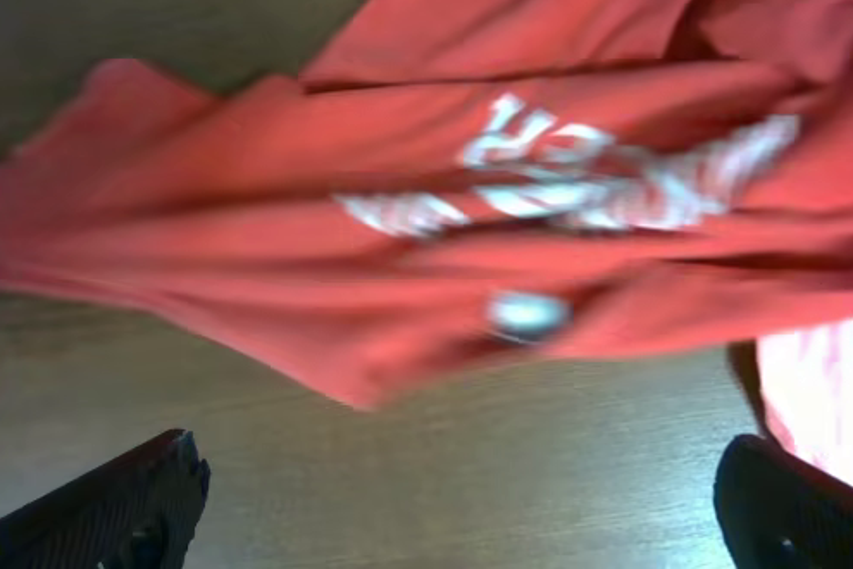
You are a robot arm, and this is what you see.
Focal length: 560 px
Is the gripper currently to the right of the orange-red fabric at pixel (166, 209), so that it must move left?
Yes

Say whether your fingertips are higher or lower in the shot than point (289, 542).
Higher

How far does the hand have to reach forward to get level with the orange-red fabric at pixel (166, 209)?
258 millimetres

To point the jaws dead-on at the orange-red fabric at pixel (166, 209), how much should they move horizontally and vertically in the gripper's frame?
Left: 186 millimetres; down: 47 millimetres

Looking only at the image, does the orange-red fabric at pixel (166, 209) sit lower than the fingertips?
No

